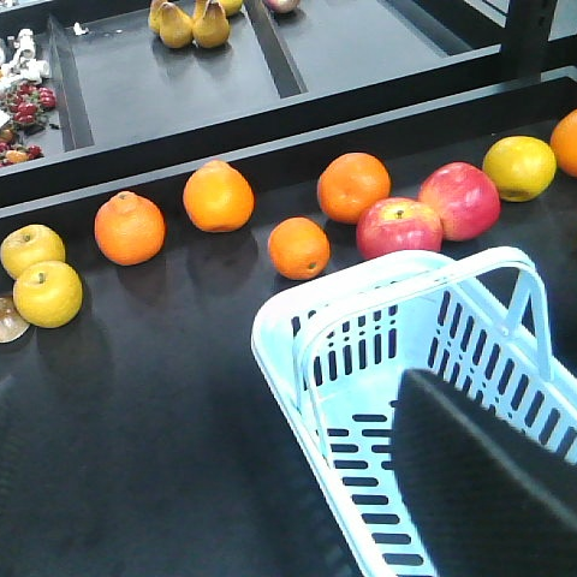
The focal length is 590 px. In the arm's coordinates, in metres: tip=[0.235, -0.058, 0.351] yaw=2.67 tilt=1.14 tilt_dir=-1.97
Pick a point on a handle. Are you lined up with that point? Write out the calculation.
Handle: at (501, 257)
Spot straight below the gripper: below the picture
Error right in the picture ≈ 0.169 m
Error up in the picture ≈ 0.206 m
Picture right, in the arm's axes = (cos(yaw), sin(yaw)) = (cos(2.67), sin(2.67)) = (-0.891, 0.454)
Picture up, in the arm's axes = (-sin(yaw), cos(yaw)) = (-0.454, -0.891)
Move = error right × picture right + error up × picture up = 0.169 × (-0.891, 0.454) + 0.206 × (-0.454, -0.891) = (-0.244, -0.107) m
New position = tip + move = (0.235, -0.058) + (-0.244, -0.107) = (-0.009, -0.165) m
Distance to move = √((-0.244)² + (-0.107)²) = 0.266 m
Lined up (within 0.02 m)? 0.266 ≥ 0.02, so no
